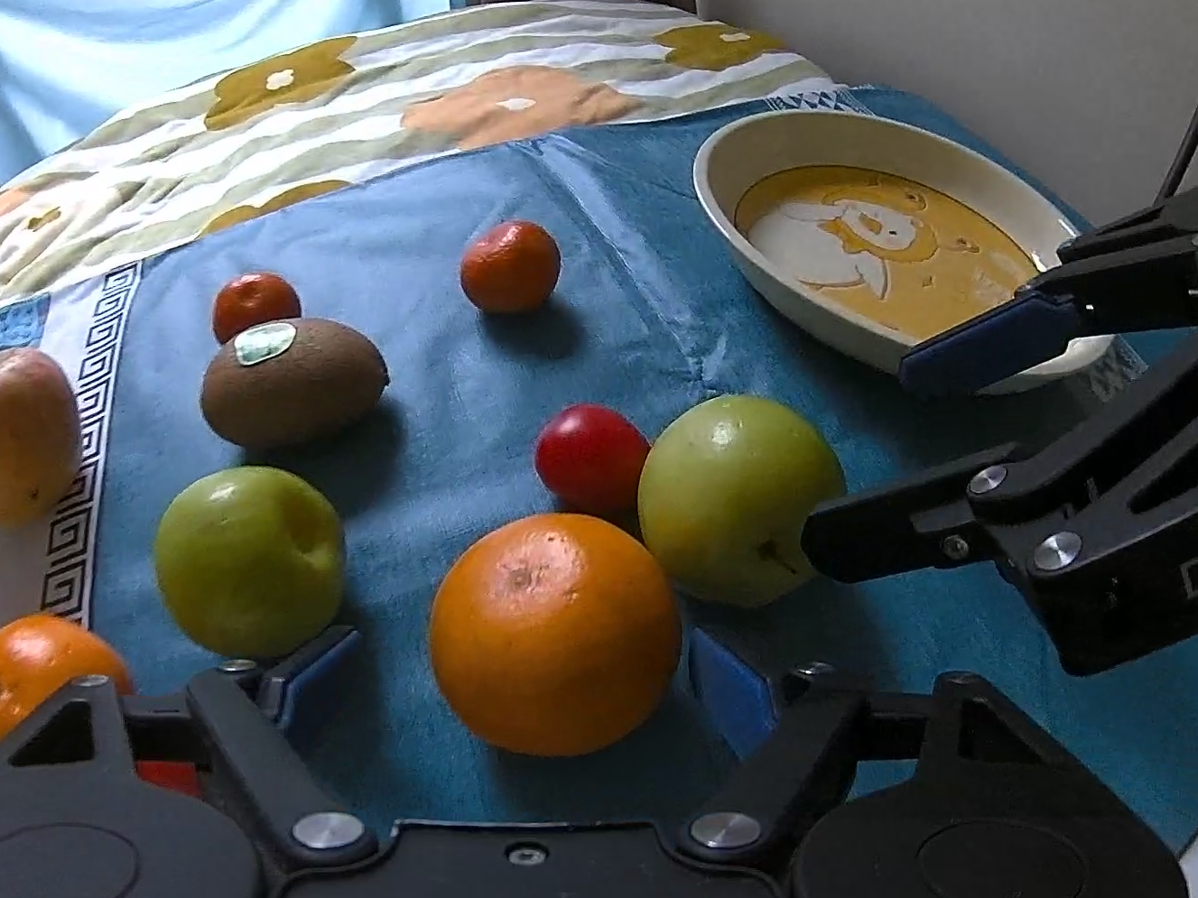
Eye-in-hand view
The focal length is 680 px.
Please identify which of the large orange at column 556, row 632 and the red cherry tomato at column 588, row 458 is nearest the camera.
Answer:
It looks like the large orange is nearer.
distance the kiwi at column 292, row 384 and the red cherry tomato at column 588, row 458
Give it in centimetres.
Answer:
Estimated: 9.7 cm.
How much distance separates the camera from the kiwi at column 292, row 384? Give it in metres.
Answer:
It's 0.206 m away.
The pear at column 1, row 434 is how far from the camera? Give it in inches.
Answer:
The pear at column 1, row 434 sits about 7.3 in away.
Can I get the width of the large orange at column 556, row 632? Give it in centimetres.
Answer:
Close to 5.4 cm.
